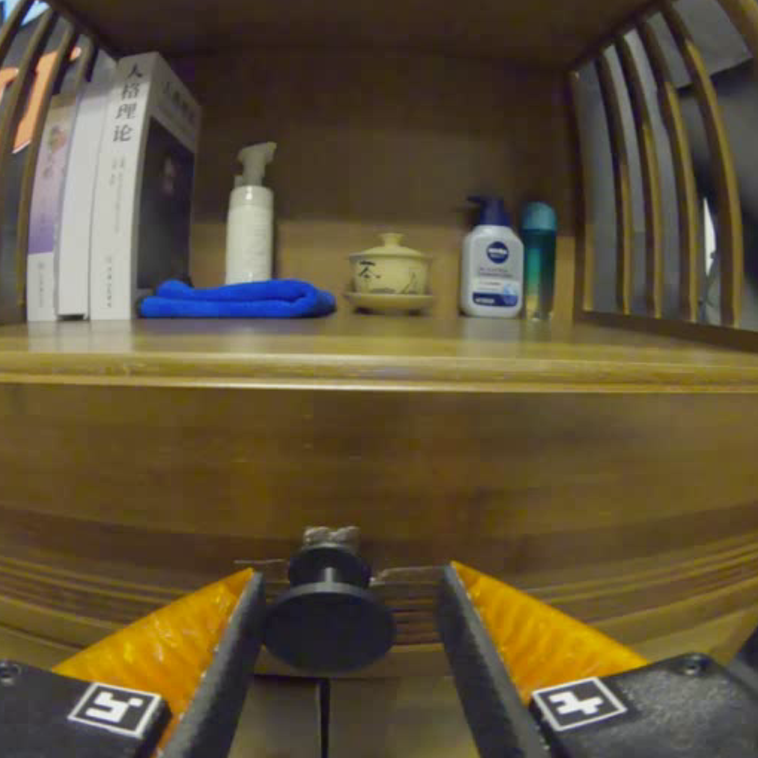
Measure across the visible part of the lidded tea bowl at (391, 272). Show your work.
True size ≈ 6.8 cm
Opposite edges: (351, 274), (428, 274)
Size in the image = 428 - 351 = 77 px
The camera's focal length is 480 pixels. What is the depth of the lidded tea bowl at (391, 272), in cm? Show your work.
Depth = focal length · true size / size in the image = 480 · 6.8 / 77 = 42.4 cm
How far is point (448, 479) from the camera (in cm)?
13.9
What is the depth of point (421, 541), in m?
0.14
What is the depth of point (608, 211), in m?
0.40
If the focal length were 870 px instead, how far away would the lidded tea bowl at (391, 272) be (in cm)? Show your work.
Depth = focal length · true size / size in the image = 870 · 6.8 / 77 = 76.8 cm
